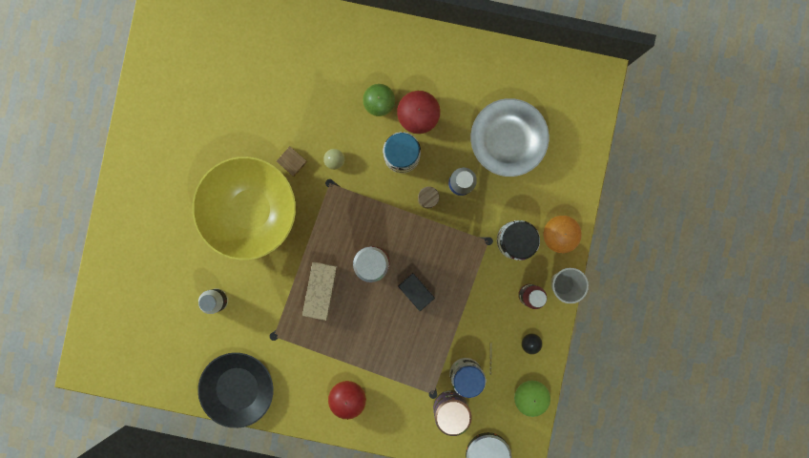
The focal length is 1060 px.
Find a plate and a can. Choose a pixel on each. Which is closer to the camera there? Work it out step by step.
Plate: at (235, 390), depth ≈ 201.0 cm
Can: at (371, 263), depth ≈ 157.0 cm
Comparison: 157.0 < 201.0
Closer: can
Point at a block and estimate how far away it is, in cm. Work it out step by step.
Position in the image: (416, 292)
Edges: (405, 280), (427, 304)
Apparent size = √((427 - 405)² + (304 - 280)²) = 33 px
Physical size ≈ 5.1 cm
Distance = focal length × physical size / apparent size = 1060 × 5.1 / 33 = 163.8 cm
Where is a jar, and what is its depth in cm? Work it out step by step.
Position in the image: (467, 378)
Edges: (461, 359), (474, 396)
Apparent size = √((474 - 461)² + (396 - 359)²) = 39 px
Physical size ≈ 7.2 cm
Distance = focal length × physical size / apparent size = 1060 × 7.2 / 39 = 195.7 cm
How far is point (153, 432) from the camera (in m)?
2.705
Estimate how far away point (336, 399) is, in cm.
195.2
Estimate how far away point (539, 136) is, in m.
2.000
